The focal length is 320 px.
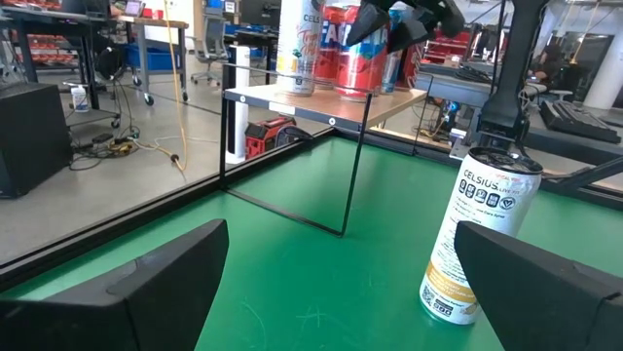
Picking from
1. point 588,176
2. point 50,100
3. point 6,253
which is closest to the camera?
point 588,176

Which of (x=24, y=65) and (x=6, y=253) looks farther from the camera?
(x=24, y=65)

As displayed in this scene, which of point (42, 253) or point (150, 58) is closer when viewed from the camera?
point (42, 253)

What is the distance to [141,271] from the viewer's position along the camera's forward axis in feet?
0.222

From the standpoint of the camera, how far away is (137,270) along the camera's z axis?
0.223 ft

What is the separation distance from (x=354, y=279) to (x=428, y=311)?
7.6 cm

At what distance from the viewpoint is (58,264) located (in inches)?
11.81

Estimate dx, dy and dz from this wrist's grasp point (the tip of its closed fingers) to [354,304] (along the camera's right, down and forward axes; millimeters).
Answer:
(28, 100, 187)

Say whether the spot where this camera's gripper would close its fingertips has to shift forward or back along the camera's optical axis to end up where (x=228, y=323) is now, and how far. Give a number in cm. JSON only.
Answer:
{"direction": "forward", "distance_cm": 15.3}

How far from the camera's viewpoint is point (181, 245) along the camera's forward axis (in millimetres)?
82

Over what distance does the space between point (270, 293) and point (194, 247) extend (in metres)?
0.233

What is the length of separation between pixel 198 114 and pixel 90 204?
2119 millimetres

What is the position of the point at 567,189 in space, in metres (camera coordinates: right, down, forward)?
(0.521, 0.023, 0.642)

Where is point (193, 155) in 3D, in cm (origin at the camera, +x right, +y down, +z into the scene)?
(-105.8, -20.2, 275.1)

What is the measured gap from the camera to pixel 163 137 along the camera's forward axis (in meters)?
3.038

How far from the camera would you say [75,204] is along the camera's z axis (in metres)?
1.881

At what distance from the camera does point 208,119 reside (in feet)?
12.091

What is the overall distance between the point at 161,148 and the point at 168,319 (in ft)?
9.939

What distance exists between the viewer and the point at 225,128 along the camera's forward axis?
0.436 metres

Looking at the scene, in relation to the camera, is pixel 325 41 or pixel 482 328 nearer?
pixel 482 328

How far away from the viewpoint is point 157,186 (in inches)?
85.55

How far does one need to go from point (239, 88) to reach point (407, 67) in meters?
0.359

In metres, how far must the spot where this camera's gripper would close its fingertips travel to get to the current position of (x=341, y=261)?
0.254

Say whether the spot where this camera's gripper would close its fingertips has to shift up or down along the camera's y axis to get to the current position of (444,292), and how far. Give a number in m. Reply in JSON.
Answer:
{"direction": "down", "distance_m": 0.083}

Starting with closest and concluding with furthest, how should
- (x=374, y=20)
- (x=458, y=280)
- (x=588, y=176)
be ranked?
(x=458, y=280)
(x=374, y=20)
(x=588, y=176)

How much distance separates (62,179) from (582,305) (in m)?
2.706

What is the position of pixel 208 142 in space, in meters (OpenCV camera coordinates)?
(-1.022, -0.346, 3.053)
